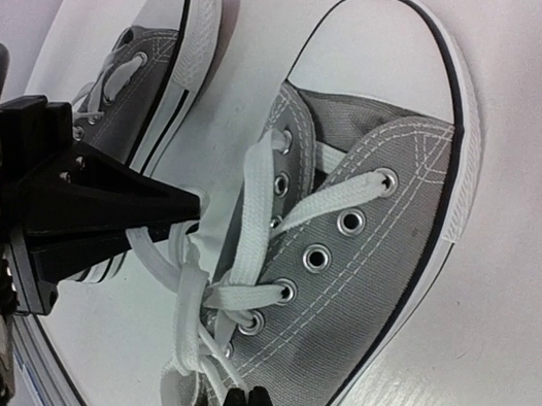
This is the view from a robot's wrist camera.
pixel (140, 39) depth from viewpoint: 0.198 m
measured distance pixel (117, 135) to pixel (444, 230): 0.192 m
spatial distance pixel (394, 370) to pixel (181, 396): 0.090 m
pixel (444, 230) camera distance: 0.114 m
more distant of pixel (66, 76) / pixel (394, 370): pixel (66, 76)
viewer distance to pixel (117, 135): 0.210 m
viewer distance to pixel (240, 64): 0.213 m
